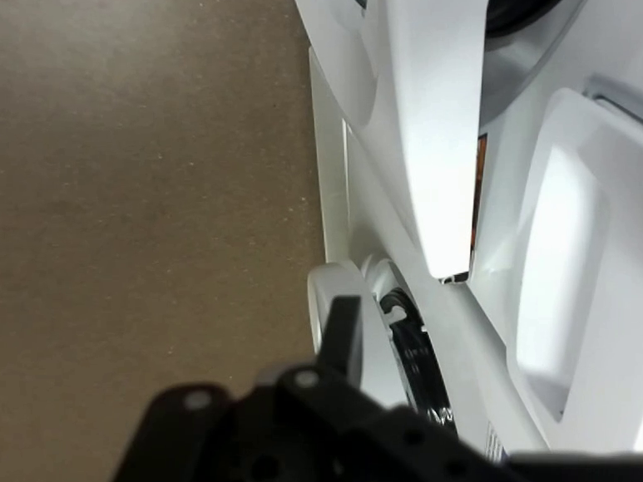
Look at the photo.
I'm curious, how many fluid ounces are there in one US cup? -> There are 8 US fluid ounces in one US cup.
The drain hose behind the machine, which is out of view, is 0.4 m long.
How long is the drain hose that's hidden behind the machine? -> 0.4 m
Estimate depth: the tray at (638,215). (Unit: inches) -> 6.3 inches
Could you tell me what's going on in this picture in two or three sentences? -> A black gripper reaches in from the bottom edge, out of focus, over a brown floor. White appliances that look like front-loading washers stand along the right side, with rounded doors and dark openings. A white piece with a recessed face is at the far right.
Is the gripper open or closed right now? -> I can't tell for sure, because the gripper is blurry and only partly in view.
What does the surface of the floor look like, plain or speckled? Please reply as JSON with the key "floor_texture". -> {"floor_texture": "lightly speckled"}
